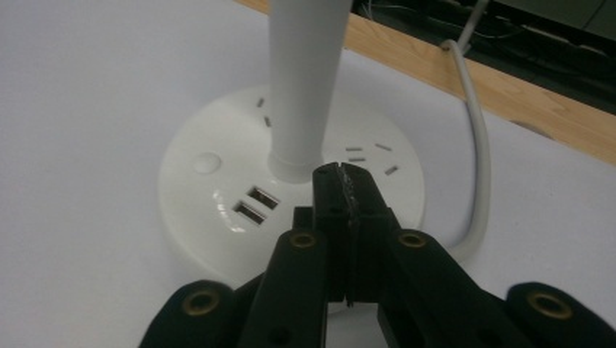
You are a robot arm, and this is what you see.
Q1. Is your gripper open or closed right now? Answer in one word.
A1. Closed

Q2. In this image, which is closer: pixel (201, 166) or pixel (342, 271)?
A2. pixel (342, 271)

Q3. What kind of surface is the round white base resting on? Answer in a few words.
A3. A plain white tabletop

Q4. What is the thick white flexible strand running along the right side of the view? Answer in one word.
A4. Cable

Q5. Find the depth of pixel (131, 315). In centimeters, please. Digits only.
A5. 12.3

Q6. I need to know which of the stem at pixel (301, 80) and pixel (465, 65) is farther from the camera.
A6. pixel (465, 65)

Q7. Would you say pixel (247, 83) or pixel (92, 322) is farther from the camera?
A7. pixel (247, 83)

